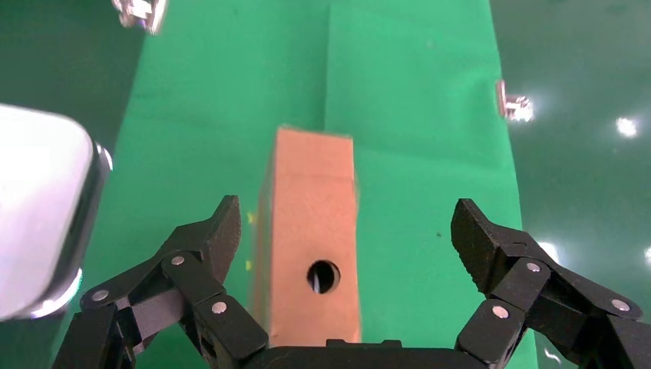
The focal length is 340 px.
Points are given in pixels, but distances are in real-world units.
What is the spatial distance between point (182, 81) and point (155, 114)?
0.212ft

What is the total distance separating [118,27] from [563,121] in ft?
2.451

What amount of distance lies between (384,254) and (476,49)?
1.352 ft

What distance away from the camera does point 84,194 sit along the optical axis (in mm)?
418

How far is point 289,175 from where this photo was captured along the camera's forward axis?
0.203m

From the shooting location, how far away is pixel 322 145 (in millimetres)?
215

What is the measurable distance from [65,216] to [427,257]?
1.527 ft

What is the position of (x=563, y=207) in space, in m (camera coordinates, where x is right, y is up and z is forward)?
(0.381, -0.031, 0.536)

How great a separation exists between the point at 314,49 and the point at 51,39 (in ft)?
1.251

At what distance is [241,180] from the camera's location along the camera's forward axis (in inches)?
17.97

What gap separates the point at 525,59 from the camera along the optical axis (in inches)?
24.17

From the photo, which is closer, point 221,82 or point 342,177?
point 342,177

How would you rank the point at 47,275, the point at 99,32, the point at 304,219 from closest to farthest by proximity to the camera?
the point at 304,219 → the point at 47,275 → the point at 99,32

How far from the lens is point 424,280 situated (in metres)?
0.462

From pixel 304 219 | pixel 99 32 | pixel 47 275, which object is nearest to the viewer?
pixel 304 219

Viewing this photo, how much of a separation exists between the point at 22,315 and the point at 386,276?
433 millimetres

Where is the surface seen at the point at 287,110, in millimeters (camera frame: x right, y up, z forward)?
(-60, 116, 499)

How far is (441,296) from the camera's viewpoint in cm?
46.1

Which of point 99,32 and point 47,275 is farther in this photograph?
point 99,32

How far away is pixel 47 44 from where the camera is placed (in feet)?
1.555

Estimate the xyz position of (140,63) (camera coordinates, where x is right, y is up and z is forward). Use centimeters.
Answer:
(-27.4, 18.2, 48.6)

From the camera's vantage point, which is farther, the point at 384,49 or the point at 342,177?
the point at 384,49

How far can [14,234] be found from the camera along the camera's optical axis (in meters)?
0.382
